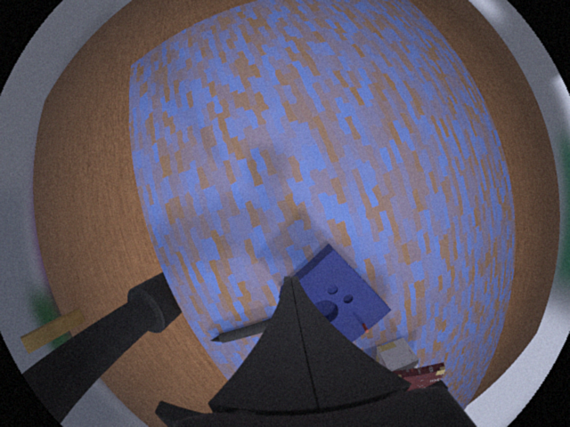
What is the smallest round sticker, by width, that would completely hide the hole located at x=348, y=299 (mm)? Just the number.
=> 12
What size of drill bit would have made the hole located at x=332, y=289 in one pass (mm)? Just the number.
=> 12
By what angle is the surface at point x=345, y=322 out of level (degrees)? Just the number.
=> 0
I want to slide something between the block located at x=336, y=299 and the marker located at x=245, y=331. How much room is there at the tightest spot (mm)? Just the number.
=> 30
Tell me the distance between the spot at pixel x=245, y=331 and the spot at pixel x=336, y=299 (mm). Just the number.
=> 131
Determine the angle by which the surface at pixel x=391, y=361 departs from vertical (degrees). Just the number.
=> 0
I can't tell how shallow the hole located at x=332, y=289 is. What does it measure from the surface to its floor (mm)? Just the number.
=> 4
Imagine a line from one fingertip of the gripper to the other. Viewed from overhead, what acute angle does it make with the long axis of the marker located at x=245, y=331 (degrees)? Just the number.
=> 28
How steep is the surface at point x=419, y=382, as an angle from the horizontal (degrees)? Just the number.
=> 20
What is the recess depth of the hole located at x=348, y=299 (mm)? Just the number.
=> 6
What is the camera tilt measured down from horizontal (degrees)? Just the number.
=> 85
